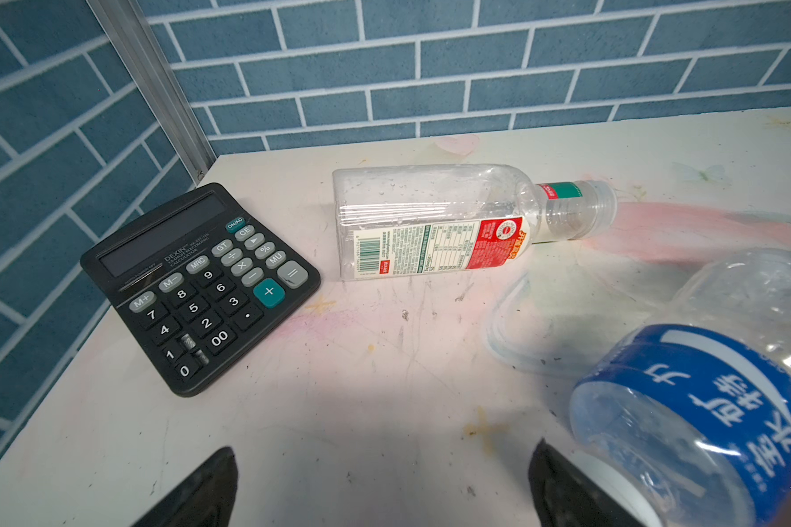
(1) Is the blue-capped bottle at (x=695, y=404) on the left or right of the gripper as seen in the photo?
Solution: right
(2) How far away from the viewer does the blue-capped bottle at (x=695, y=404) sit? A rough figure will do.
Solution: around 10 cm
